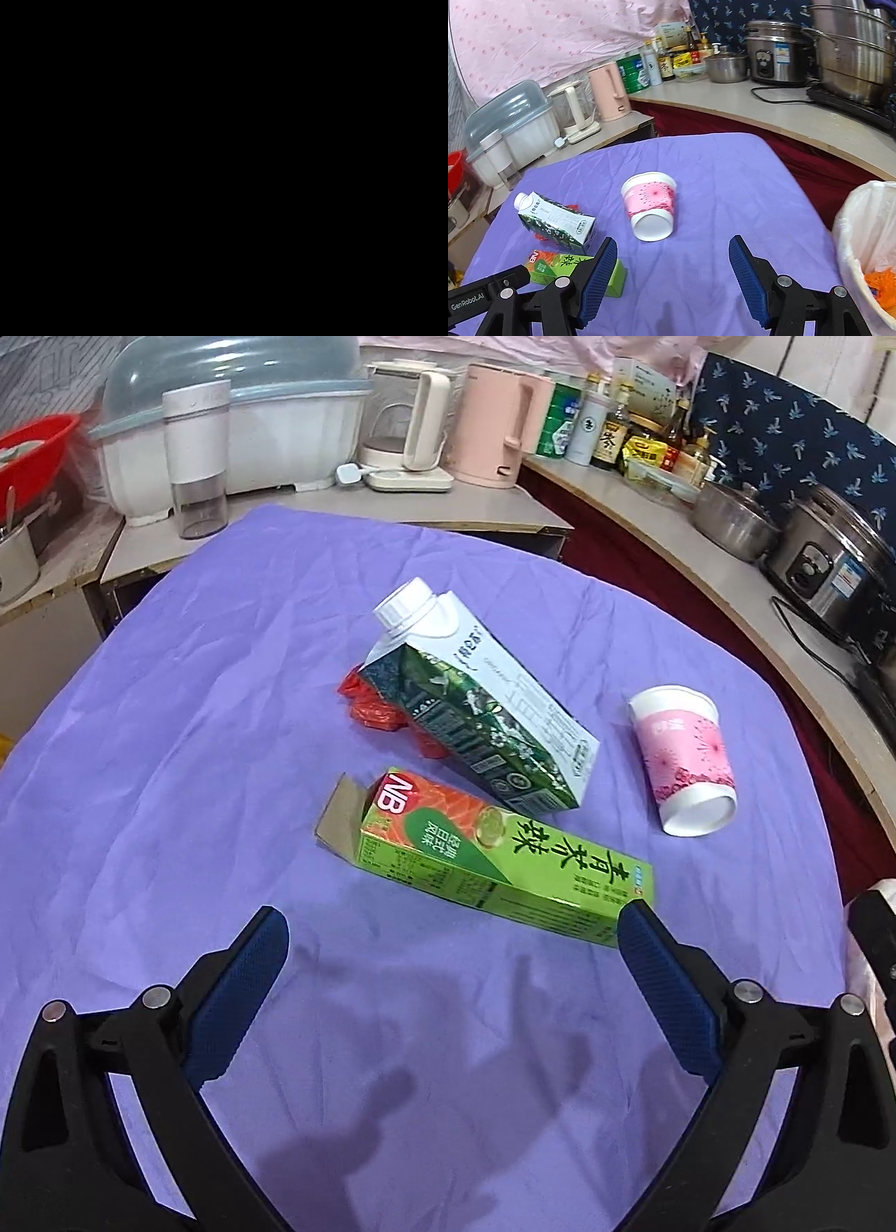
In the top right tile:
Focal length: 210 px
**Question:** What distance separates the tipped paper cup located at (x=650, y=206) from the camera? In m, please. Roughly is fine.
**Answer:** 0.26 m.

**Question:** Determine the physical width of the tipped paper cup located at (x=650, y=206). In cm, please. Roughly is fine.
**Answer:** 7 cm.

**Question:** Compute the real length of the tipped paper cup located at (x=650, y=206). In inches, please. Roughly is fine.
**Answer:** 4 in.

